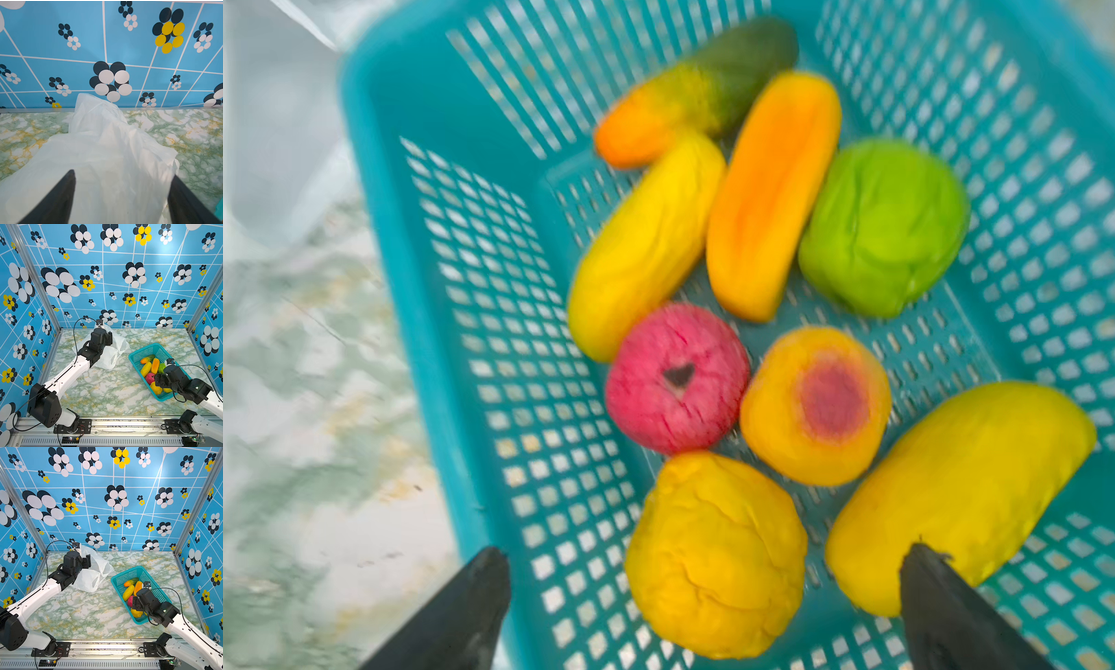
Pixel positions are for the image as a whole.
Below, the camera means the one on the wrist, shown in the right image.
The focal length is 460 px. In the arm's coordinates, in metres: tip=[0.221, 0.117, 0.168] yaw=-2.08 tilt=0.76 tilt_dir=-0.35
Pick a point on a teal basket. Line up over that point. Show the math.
Teal basket: pixel (391, 250)
Going straight down, the gripper lands at: (729, 509)
Gap right in the picture ≈ -0.125 m
Gap up in the picture ≈ 0.091 m
Picture right, in the arm's axes = (cos(yaw), sin(yaw)) = (cos(-2.08), sin(-2.08)) = (-0.487, -0.873)
Picture up, in the arm's axes = (-sin(yaw), cos(yaw)) = (0.873, -0.487)
Move = gap right × picture right + gap up × picture up = -0.125 × (-0.487, -0.873) + 0.091 × (0.873, -0.487) = (0.140, 0.065) m
Target = tip + move = (0.221, 0.117) + (0.140, 0.065) = (0.361, 0.182) m
Distance to move = √(0.140² + 0.065²) = 0.154 m
Lined up already (within 0.02 m)? 0.154 ≥ 0.02, so no
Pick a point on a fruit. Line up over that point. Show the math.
Fruit: pixel (676, 379)
Going straight down, the gripper lands at: (729, 509)
Gap right in the picture ≈ -0.021 m
Gap up in the picture ≈ 0.049 m
Picture right, in the arm's axes = (cos(yaw), sin(yaw)) = (cos(-2.08), sin(-2.08)) = (-0.487, -0.873)
Picture up, in the arm's axes = (-sin(yaw), cos(yaw)) = (0.873, -0.487)
Move = gap right × picture right + gap up × picture up = -0.021 × (-0.487, -0.873) + 0.049 × (0.873, -0.487) = (0.053, -0.006) m
Target = tip + move = (0.221, 0.117) + (0.053, -0.006) = (0.274, 0.111) m
Distance to move = √(0.053² + (-0.006)²) = 0.053 m
Lined up already (within 0.02 m)? 0.053 ≥ 0.02, so no
